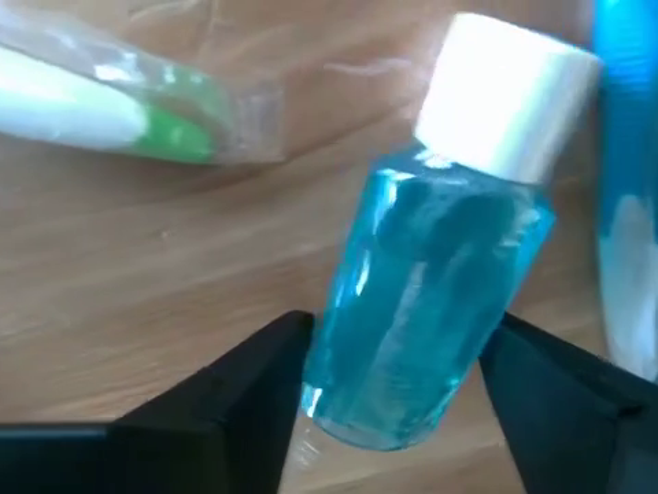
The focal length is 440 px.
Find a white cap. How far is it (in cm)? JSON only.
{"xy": [514, 80], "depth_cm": 6.7}
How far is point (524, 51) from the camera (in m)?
0.07
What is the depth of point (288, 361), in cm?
8.5
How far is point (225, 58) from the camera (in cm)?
8.4
